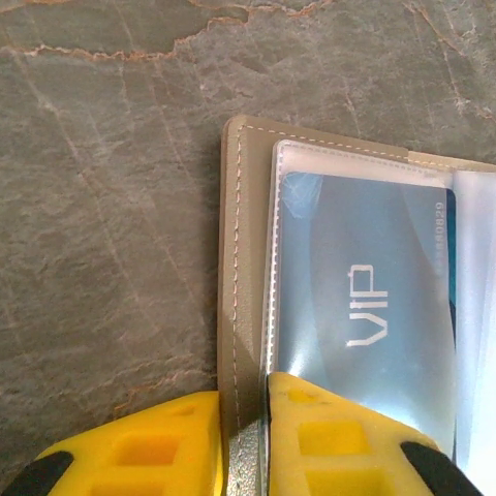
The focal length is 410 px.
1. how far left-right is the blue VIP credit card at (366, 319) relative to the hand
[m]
Right by 0.032 m
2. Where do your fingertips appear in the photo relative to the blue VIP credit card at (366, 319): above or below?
Below
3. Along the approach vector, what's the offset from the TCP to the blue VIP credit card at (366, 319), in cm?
About 2.0 cm
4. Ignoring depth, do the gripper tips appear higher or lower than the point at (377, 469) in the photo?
Higher
